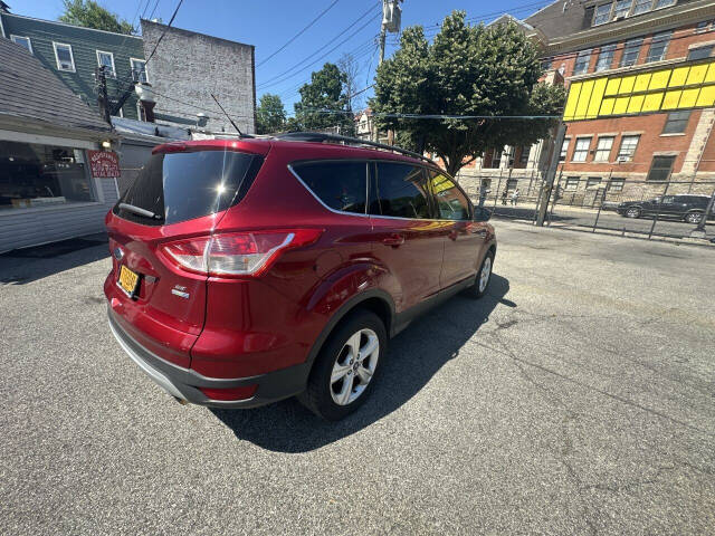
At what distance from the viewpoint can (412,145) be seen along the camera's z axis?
1850cm

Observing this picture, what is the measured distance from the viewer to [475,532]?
4.97 ft

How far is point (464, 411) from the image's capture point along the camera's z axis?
2.32 metres

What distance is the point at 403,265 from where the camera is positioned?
8.11 feet

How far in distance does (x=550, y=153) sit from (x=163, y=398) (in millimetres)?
36640

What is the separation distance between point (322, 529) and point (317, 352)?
2.85ft

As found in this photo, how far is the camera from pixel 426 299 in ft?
9.71

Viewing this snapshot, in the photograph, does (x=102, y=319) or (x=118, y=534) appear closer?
(x=118, y=534)

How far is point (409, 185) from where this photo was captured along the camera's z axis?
8.84 ft

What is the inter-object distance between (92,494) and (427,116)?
16220mm

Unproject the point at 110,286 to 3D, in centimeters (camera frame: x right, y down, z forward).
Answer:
(-183, 14, 222)

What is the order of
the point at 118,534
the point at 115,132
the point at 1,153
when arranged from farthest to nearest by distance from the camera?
the point at 115,132 > the point at 1,153 > the point at 118,534

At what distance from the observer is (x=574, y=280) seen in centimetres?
580

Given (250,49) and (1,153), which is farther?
(250,49)

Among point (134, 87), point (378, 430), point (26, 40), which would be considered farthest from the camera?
point (26, 40)

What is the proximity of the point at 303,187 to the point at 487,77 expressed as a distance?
16.4 meters

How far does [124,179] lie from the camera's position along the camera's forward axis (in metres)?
9.88

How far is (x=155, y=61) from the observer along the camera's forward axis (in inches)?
744

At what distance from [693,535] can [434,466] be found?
4.21ft

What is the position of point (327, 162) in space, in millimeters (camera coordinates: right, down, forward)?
(-196, -700, 1989)

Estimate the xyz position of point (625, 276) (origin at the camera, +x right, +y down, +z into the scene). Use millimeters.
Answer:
(5593, 175, 6273)

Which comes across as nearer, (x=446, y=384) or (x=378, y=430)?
(x=378, y=430)

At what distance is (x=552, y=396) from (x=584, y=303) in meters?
2.92
